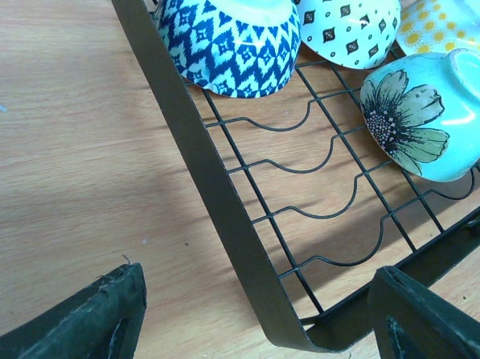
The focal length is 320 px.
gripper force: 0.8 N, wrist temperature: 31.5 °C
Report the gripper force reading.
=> The gripper force is 0.8 N.
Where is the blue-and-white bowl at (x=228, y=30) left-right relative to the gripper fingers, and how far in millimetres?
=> left by 19
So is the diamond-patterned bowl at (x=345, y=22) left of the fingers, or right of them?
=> right
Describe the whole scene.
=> A black metal rack sits on a light wooden surface, with several patterned bowls tipped on their sides at one end. The near part of the rack is empty, and dark gripper fingers show at the bottom of the view.
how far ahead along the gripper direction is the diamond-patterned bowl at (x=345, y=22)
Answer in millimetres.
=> 213
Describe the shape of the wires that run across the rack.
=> They are thin rods with curved dips bent into them.
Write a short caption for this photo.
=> Colourful patterned bowls rest in a black wire rack on a wooden surface.
